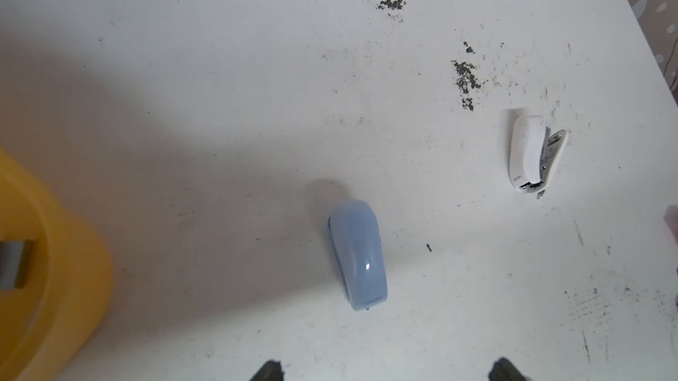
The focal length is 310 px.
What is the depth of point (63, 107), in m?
0.175
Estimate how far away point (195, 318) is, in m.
0.172
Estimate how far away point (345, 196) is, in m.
0.216
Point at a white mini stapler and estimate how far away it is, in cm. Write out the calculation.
Position in the image: (537, 146)
Opposite edges: (519, 189), (544, 119)
Apparent span = √((544 - 519)² + (189 - 119)²) = 74 px
True span ≈ 5.7 cm
Depth = focal length · true span / apparent span = 310 · 5.7 / 74 = 23.9 cm
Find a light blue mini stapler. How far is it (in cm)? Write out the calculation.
Position in the image: (354, 236)
Opposite edges: (336, 259), (382, 250)
Apparent span = √((382 - 336)² + (259 - 250)²) = 47 px
True span ≈ 2.8 cm
Depth = focal length · true span / apparent span = 310 · 2.8 / 47 = 18.5 cm
